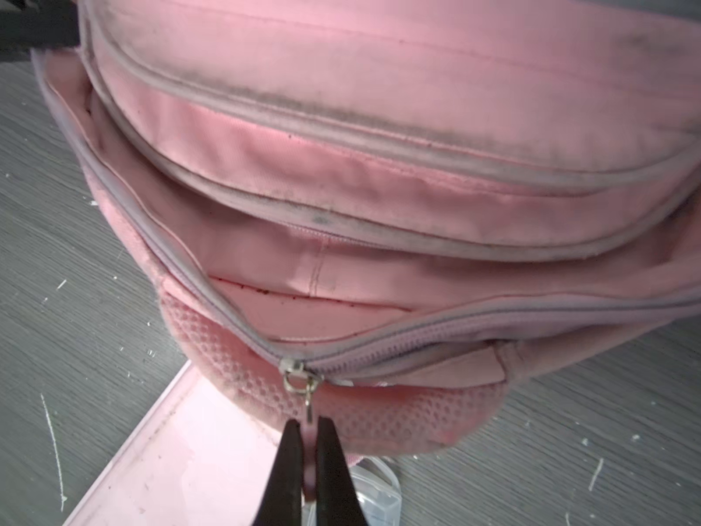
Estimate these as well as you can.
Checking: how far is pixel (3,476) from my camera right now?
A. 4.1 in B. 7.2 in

B

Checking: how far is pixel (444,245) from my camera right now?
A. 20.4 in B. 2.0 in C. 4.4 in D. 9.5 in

C

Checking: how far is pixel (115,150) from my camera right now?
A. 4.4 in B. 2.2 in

A

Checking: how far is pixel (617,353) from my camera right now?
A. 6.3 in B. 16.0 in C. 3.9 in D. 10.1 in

A

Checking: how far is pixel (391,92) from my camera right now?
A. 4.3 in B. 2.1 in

A

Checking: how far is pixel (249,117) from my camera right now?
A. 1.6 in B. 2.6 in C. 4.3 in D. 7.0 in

C

